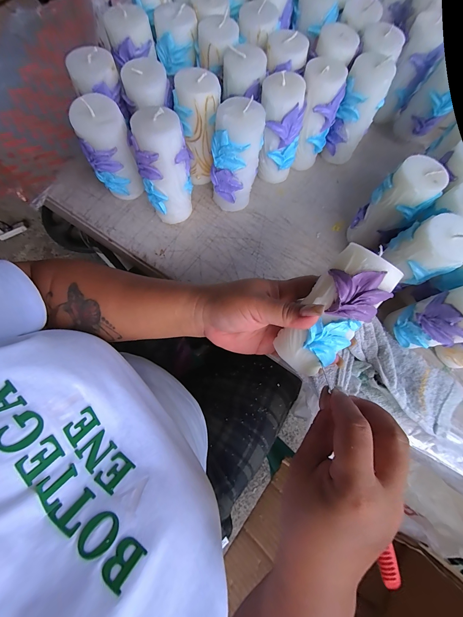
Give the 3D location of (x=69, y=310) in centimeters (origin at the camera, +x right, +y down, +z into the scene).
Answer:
(-16.2, 0.2, 25.6)

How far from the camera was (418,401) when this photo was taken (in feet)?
0.90

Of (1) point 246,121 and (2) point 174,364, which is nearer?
(1) point 246,121

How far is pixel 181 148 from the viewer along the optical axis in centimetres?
25.5

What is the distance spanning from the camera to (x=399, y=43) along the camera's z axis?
29.7cm

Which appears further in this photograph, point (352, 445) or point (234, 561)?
point (234, 561)

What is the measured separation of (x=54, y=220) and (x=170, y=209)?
1.17 m

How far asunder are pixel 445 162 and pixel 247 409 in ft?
1.31

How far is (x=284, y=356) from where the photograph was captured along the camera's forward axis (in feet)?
0.72

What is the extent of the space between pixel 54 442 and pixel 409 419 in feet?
1.06

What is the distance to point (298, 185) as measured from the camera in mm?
365

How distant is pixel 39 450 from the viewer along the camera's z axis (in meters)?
0.15

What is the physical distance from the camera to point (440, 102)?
32.5 cm

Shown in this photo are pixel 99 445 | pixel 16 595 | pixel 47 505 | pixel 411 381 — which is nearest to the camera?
pixel 16 595

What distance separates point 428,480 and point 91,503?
20.30 inches

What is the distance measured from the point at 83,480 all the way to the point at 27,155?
0.42m

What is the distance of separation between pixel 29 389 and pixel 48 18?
23.59 inches

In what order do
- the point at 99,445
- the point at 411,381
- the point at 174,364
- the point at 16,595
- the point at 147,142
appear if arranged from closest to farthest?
the point at 16,595
the point at 99,445
the point at 147,142
the point at 411,381
the point at 174,364

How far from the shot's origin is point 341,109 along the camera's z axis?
0.31 metres

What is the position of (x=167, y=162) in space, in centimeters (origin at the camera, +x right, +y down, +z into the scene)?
(-6.4, -14.5, 25.5)

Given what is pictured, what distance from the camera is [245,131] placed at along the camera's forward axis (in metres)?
0.25

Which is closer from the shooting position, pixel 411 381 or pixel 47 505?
pixel 47 505

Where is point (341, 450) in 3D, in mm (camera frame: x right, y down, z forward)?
(67, 87, 157)
